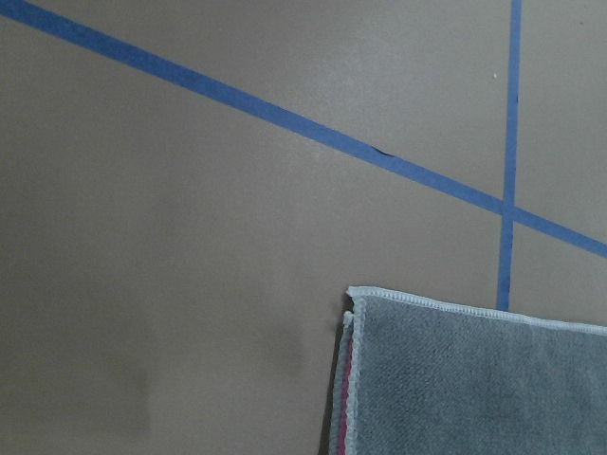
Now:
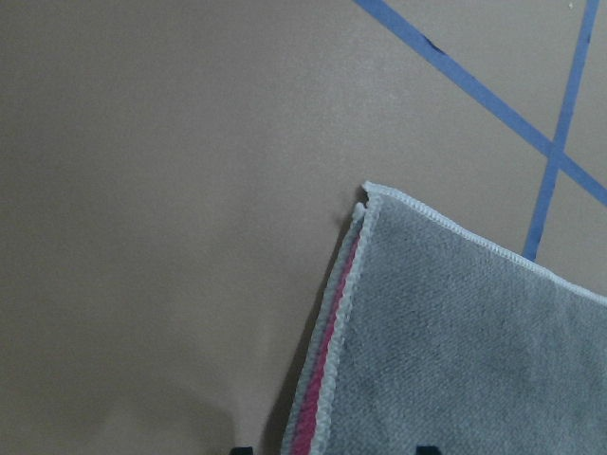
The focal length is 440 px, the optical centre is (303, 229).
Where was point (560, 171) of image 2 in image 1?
[514, 223]
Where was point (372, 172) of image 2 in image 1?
[352, 275]
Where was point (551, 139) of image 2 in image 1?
[501, 198]
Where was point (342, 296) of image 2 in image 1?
[348, 395]
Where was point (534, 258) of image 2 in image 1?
[507, 306]
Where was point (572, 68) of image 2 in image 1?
[507, 130]
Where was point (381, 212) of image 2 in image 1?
[367, 313]
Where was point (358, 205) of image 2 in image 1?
[346, 313]
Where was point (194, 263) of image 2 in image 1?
[221, 401]
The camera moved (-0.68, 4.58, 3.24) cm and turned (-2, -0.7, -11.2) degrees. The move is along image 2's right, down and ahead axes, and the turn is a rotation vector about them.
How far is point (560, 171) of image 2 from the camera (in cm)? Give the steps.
Same point in image 1: (514, 223)
Lens distortion: small
Corrected for the turn = (514, 223) rotated by (2, 0.7, 11.2) degrees = (519, 250)
Parallax in y = 250 - 171 = 79 px
Pixels from centre = 250 - 229 = 21 px
Depth = (focal length · move down - pixels from centre · move ahead) / parallax = (440 · 4.58 - 21 · 3.24) / 79 = (2015.2 - 68.04) / 79 = 1947.16 / 79 = 24.6 cm
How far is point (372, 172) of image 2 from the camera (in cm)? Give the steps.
Same point in image 1: (352, 275)
Lens distortion: small
Corrected for the turn = (352, 275) rotated by (2, 0.7, 11.2) degrees = (349, 269)
Parallax in y = 269 - 172 = 97 px
Pixels from centre = 269 - 229 = 40 px
Depth = (focal length · move down - pixels from centre · move ahead) / parallax = (440 · 4.58 - 40 · 3.24) / 97 = (2015.2 - 129.6) / 97 = 1885.6 / 97 = 19.4 cm
